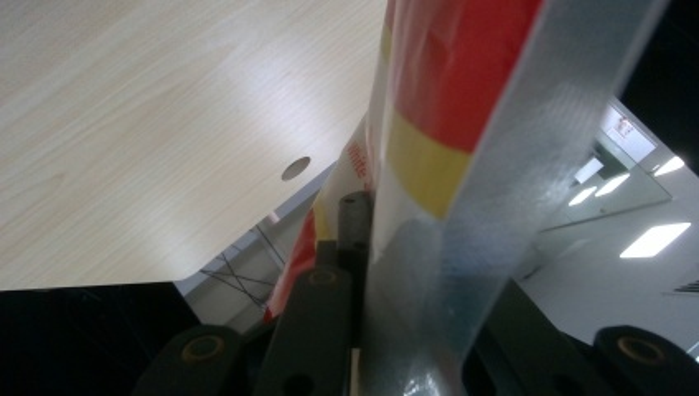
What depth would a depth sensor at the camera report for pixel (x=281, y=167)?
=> about 47.5 centimeters
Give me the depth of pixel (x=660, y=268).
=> about 262.6 centimeters
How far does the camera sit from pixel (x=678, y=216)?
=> about 287.7 centimeters
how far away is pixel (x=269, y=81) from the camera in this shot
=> about 30.9 centimeters
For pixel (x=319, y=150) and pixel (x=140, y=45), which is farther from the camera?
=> pixel (x=319, y=150)
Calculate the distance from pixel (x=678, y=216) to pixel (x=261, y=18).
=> about 379.9 centimeters
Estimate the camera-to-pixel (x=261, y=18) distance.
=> about 24.5 centimeters
